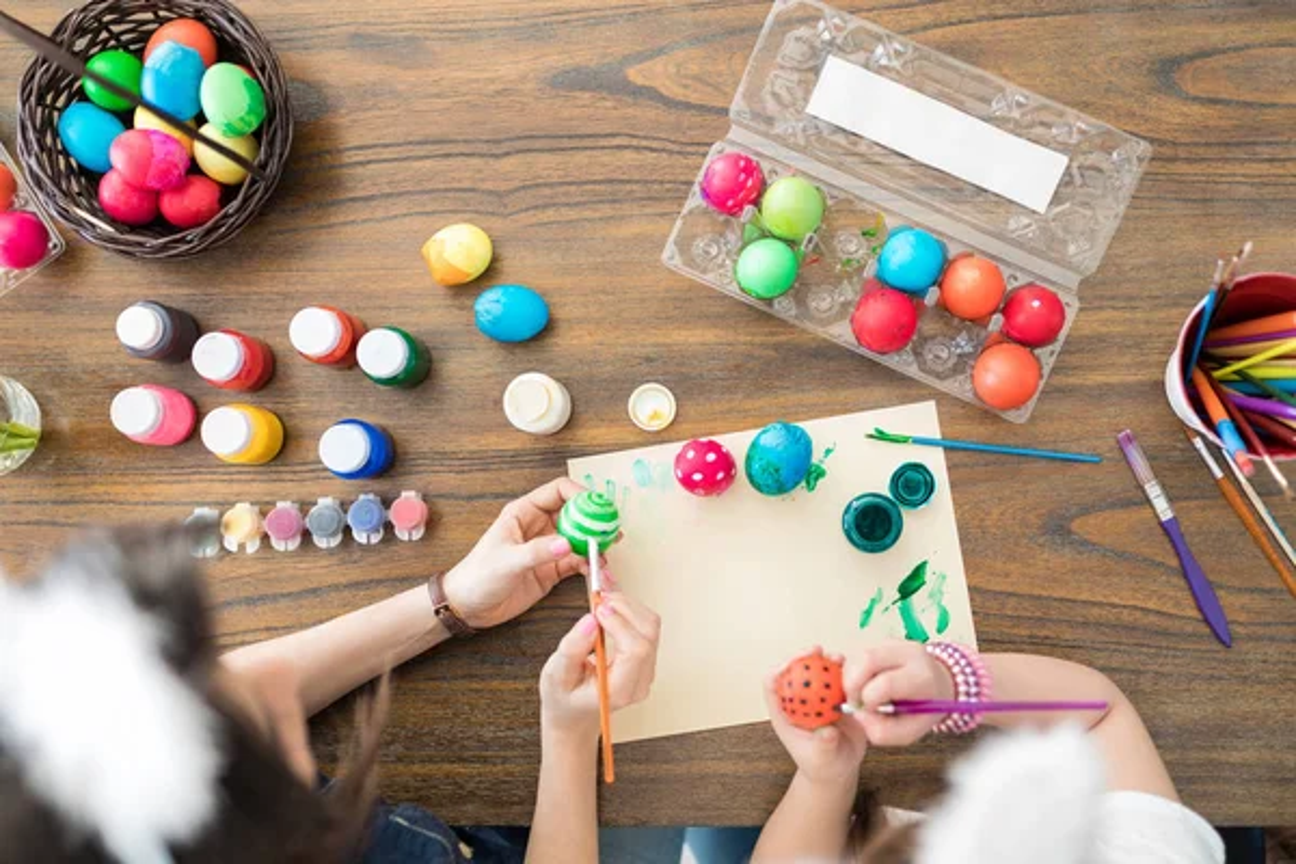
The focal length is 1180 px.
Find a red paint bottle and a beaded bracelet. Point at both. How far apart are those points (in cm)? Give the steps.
Red paint bottle: pixel (234, 361), depth ≈ 88.7 cm
Beaded bracelet: pixel (964, 683), depth ≈ 79.3 cm
Difference in the image plane ≈ 56.8 cm
Depth difference = 88.7 - 79.3 = 9.4 cm
Straight-line distance = √(difference in the image plane² + depth difference²) = √(56.8² + 9.4²) = 57.6 cm
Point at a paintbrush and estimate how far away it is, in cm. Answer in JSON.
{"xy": [970, 707], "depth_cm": 74.6}
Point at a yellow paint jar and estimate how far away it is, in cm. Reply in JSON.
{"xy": [243, 435], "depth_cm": 89.1}
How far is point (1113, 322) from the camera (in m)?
0.882
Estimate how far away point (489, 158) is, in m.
0.928
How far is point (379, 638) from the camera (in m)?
0.880
